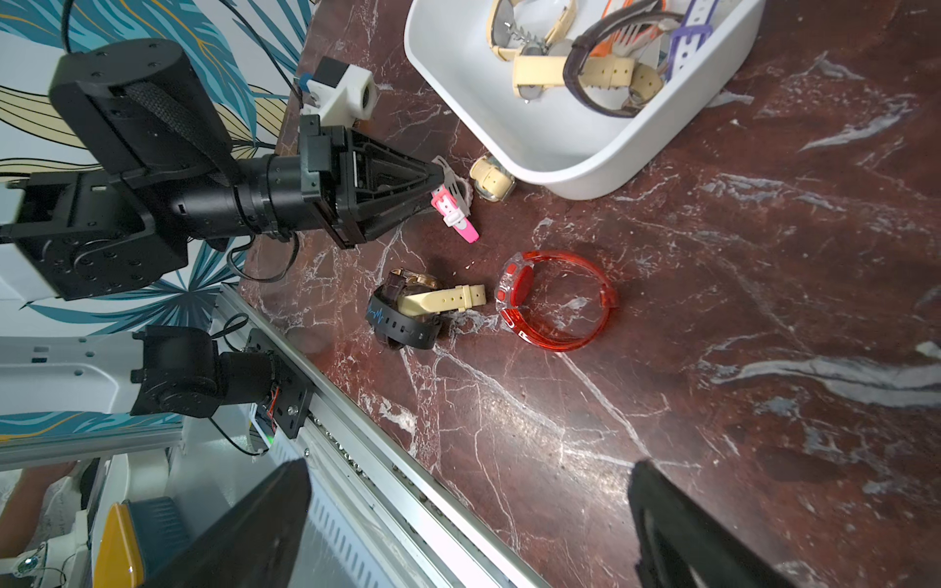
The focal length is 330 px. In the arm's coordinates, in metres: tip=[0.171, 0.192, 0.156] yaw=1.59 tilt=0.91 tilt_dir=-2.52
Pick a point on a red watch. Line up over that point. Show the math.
Red watch: at (514, 284)
Spot straight below the gripper: (600, 423)
Offset right in the image ~ -0.039 m
Offset up in the image ~ 0.084 m
Image right, in the arm's axes = (cos(yaw), sin(yaw)) = (cos(1.59), sin(1.59)) = (-0.019, 1.000)
Image up, in the arm's axes = (-sin(yaw), cos(yaw)) = (-1.000, -0.019)
Move = offset right * image right + offset up * image up = -0.039 * (-0.019, 1.000) + 0.084 * (-1.000, -0.019) = (-0.083, -0.041) m
New position = tip + move = (0.171, 0.192) + (-0.083, -0.041) = (0.088, 0.151) m
Length of the move = sqrt((-0.083)**2 + (-0.041)**2) = 0.093 m
Lined up before the move (within 0.02 m)? 0.093 >= 0.02, so no
